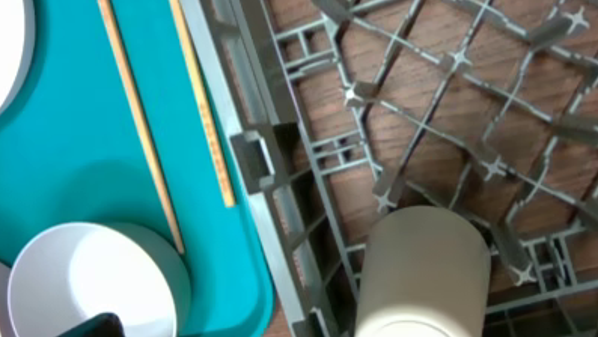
Operator: From pixel (48, 158), how far is the white cup @ (422, 301) (mm)?
Robot: 298
Operator: Do you think the white cup @ (422, 301) or the grey dishwasher rack @ (558, 74) is closer to the camera?
Robot: white cup
Operator: What's the as-the-crow-flies distance from the grey dishwasher rack @ (558, 74) to pixel (302, 324) (mm)?
Robot: 206
Operator: which one is more distant pixel (261, 301) or pixel (437, 297)
Robot: pixel (261, 301)
Operator: How far does pixel (273, 109) lie from the point of view of this shot (mm)?
Robot: 274
Operator: How far from the camera would you say pixel (51, 86) is (mm)?
Robot: 371
